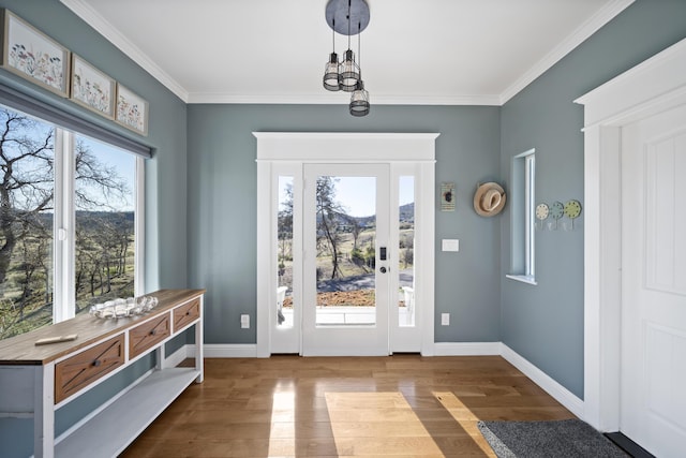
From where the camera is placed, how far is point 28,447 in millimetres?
1631

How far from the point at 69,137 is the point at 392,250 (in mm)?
2662

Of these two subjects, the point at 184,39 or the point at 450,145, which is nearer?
the point at 184,39

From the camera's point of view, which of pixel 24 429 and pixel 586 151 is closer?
pixel 24 429

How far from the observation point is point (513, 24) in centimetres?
212

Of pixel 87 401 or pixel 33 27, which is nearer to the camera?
pixel 33 27

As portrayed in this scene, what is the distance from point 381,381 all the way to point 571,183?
2.12 meters

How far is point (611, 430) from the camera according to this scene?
2.04m

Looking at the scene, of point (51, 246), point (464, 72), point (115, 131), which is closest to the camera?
point (51, 246)

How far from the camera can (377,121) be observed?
10.7ft

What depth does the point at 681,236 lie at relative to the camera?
1688 mm

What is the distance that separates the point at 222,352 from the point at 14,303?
1.84 metres

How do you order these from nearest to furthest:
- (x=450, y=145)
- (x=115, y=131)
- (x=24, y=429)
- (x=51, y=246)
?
(x=24, y=429), (x=51, y=246), (x=115, y=131), (x=450, y=145)

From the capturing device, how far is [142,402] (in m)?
2.12

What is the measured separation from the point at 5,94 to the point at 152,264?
153cm

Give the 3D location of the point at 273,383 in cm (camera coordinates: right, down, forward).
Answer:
(-58, 129, 271)

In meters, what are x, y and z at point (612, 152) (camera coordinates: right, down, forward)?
(1.67, -0.47, 2.00)

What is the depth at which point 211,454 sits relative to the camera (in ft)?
6.14

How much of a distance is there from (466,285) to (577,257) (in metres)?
1.17

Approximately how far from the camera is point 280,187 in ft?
10.7

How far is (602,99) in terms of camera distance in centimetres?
197

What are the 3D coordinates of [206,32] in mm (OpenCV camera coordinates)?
(-939, -1348, 2217)

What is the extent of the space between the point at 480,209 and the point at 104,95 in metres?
3.20
